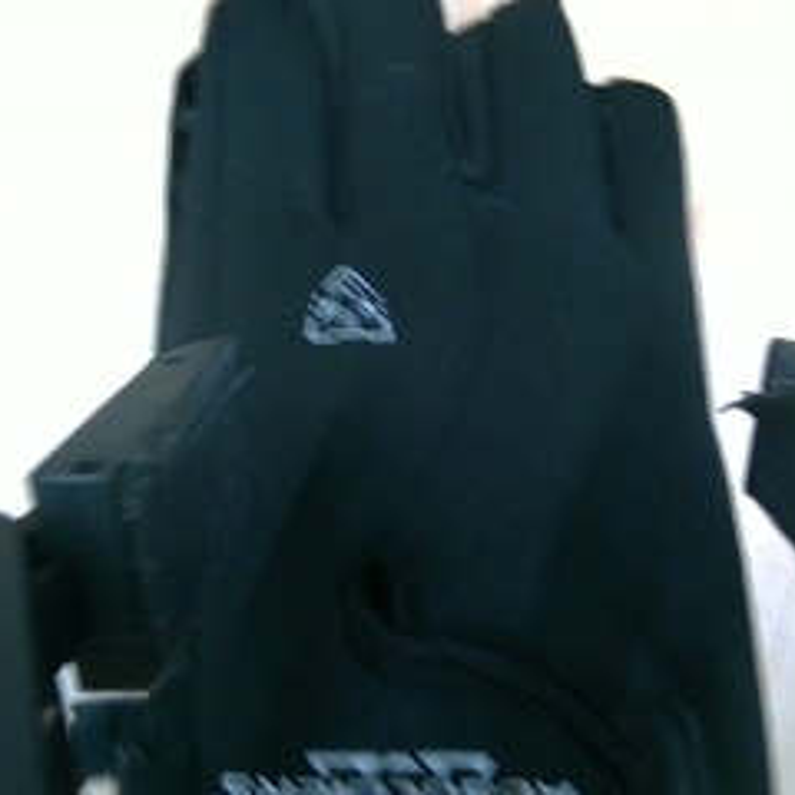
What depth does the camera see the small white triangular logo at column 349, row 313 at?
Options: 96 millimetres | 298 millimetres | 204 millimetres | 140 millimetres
140 millimetres
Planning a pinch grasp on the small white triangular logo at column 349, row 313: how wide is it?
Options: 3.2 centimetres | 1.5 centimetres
1.5 centimetres
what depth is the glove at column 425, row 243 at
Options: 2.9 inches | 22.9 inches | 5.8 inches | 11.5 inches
5.8 inches
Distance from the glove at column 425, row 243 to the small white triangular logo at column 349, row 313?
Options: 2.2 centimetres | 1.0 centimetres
2.2 centimetres
